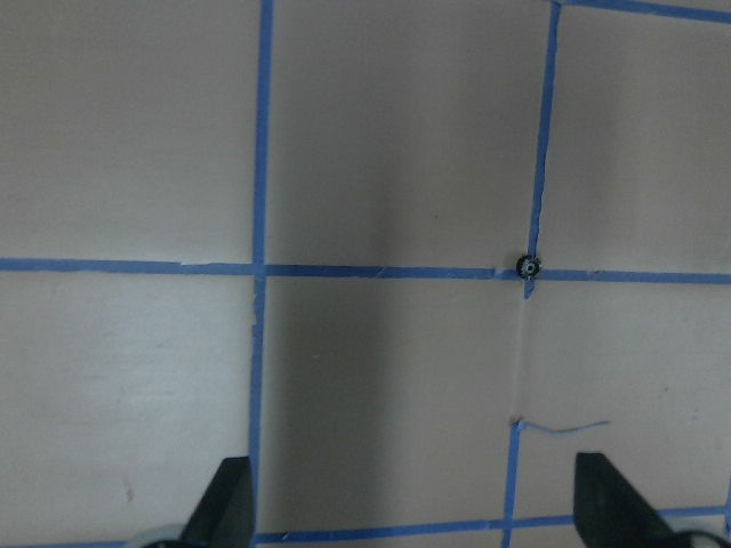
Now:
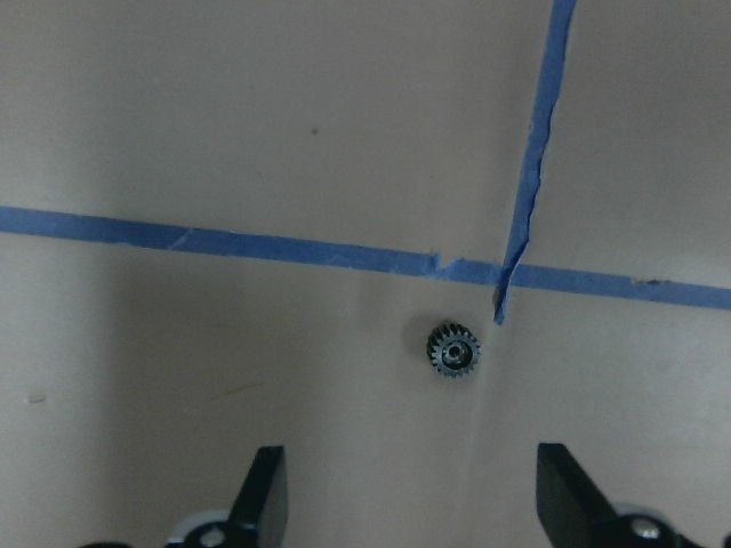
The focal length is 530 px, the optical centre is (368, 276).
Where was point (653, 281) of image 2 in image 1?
[597, 271]
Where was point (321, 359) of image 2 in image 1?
[443, 322]
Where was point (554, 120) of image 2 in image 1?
[541, 201]
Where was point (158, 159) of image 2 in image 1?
[368, 236]
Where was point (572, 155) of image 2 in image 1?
[551, 216]
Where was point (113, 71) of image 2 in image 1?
[348, 199]
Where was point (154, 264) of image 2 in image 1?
[367, 283]
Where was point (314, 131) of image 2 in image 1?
[435, 217]
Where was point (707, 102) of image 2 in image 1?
[611, 185]
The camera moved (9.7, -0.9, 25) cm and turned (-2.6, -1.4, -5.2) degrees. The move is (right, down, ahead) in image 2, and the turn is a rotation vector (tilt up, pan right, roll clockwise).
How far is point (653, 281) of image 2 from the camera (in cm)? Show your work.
Same point in image 1: (597, 271)
Lens distortion: small
Corrected for the turn = (597, 271) rotated by (2.6, 1.4, 5.2) degrees = (613, 268)
Parallax in x = 613 - 653 = -40 px
Pixels from centre = 613 - 368 = 245 px
Depth = (focal length × move right - pixels from centre × move ahead) / parallax = (530 × 9.7 - 245 × 25) / (-40) = (5141 - 6125) / (-40) = -984 / (-40) = 24.6 cm
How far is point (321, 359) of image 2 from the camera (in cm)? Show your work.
Same point in image 1: (443, 322)
Lens distortion: small
Corrected for the turn = (443, 322) rotated by (2.6, 1.4, 5.2) degrees = (453, 305)
Parallax in x = 453 - 321 = 132 px
Pixels from centre = 453 - 368 = 85 px
Depth = (focal length × move right - pixels from centre × move ahead) / parallax = (530 × 9.7 - 85 × 25) / 132 = (5141 - 2125) / 132 = 3016 / 132 = 22.8 cm
